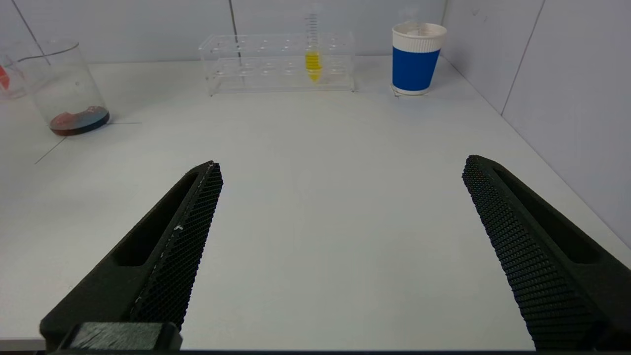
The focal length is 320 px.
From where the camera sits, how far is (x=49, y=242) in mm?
282

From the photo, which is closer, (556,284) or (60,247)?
(556,284)

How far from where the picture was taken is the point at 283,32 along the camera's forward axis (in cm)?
63.1

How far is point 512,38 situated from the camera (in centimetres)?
41.3

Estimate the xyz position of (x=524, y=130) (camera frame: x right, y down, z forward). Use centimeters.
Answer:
(25.8, -6.4, 39.8)

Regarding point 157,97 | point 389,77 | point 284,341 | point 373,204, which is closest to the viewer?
point 284,341

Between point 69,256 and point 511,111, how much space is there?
0.515m

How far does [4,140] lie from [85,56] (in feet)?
1.035

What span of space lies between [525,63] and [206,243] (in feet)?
1.369

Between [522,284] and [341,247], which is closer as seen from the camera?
[522,284]

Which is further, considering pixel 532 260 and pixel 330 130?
pixel 330 130

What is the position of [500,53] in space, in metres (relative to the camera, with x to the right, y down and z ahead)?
(0.252, -0.177, 0.439)

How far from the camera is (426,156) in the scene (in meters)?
0.371

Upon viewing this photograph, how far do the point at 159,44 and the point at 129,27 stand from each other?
0.194ft

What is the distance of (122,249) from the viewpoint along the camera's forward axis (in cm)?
8.0

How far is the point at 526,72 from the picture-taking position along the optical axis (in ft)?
1.269

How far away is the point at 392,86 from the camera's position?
0.514m

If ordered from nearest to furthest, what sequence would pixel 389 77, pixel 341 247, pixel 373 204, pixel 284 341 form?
pixel 284 341 → pixel 341 247 → pixel 373 204 → pixel 389 77

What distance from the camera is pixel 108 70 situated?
62.3cm

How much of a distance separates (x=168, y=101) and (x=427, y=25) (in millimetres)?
416

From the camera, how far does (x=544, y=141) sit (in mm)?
361

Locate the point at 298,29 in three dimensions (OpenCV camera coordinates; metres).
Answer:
(-0.037, -0.298, 0.629)

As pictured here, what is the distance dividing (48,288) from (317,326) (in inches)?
8.27
